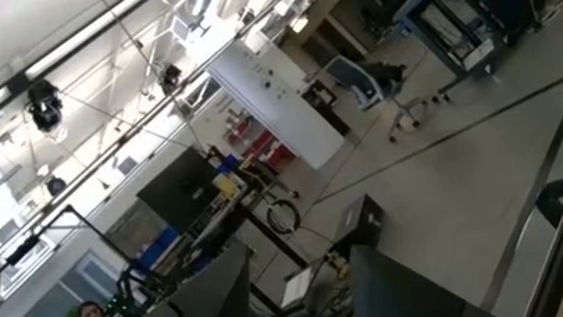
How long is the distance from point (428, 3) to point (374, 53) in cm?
113.0

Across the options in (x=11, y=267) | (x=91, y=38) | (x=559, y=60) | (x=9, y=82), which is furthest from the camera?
(x=11, y=267)

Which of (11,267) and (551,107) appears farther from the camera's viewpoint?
(11,267)

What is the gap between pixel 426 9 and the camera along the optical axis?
4.188 meters

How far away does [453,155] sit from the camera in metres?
3.375

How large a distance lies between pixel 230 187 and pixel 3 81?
1626mm

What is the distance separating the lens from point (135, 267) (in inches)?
128.02

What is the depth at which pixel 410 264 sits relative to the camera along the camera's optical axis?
106.24 inches

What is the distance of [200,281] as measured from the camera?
0.265ft

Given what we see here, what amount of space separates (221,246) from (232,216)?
27.4 centimetres

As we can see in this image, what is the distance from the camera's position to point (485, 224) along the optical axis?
240.7 centimetres

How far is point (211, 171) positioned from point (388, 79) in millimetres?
1745

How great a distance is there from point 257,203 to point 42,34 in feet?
7.163

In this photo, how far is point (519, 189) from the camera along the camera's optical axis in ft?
7.903

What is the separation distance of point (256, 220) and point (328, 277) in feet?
2.327

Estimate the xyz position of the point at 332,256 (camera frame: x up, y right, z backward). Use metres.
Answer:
(-0.754, 0.390, -3.440)

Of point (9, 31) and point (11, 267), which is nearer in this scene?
point (9, 31)

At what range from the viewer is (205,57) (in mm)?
5217

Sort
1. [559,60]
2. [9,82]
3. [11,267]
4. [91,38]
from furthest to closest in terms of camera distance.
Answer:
[11,267], [559,60], [91,38], [9,82]

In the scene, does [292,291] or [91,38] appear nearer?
[91,38]

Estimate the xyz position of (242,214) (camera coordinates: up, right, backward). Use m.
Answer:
(-0.431, -0.300, -3.411)

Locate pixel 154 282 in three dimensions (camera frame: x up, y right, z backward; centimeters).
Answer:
(-89.7, -91.4, -315.5)

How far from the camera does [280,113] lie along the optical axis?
5.275m
